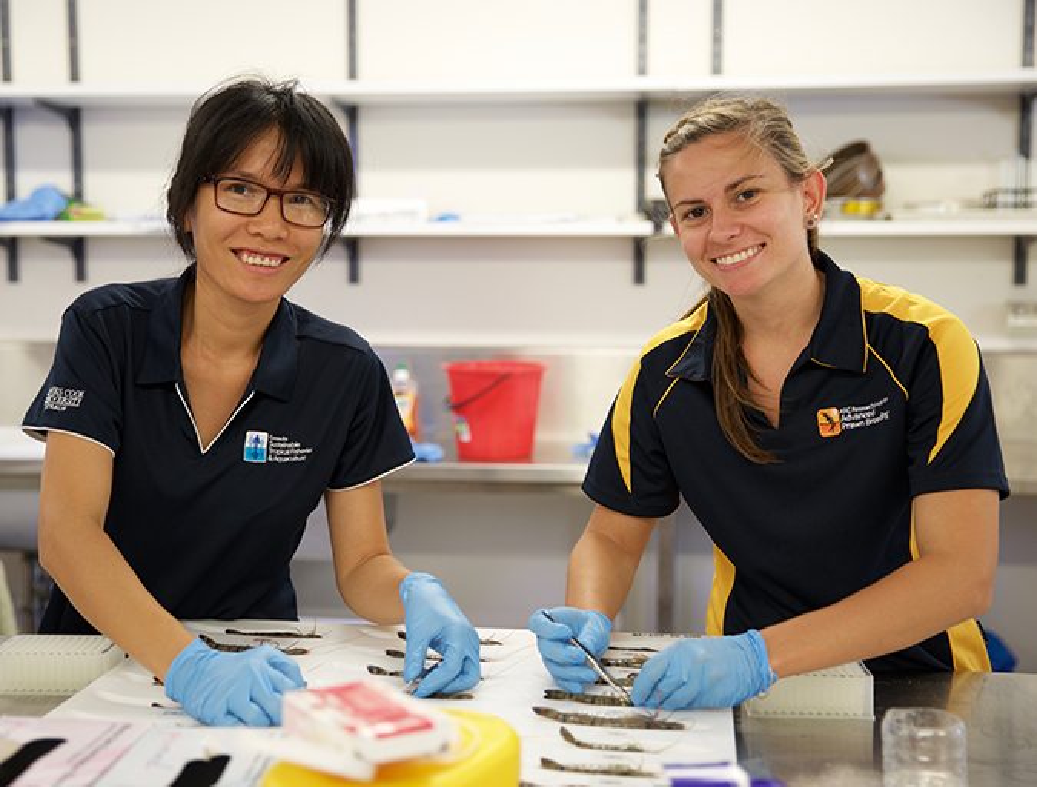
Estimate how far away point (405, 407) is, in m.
3.283
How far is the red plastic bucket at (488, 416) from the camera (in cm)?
299.0
